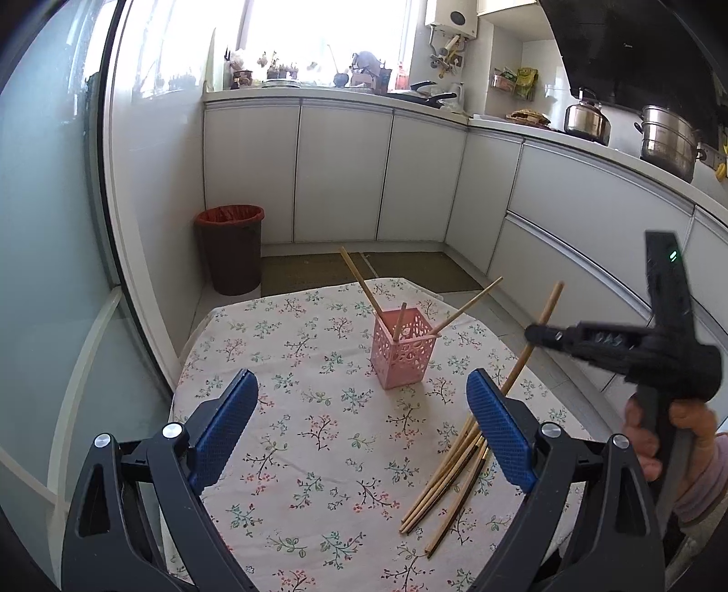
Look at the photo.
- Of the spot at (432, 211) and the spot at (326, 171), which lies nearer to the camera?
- the spot at (326, 171)
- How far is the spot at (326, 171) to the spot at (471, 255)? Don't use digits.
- thirty-one inches
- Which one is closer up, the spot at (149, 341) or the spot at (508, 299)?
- the spot at (149, 341)
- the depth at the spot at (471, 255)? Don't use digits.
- fifty-one inches
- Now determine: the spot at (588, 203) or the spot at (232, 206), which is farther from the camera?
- the spot at (232, 206)
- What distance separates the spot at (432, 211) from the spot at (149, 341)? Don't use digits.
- fifty-three inches
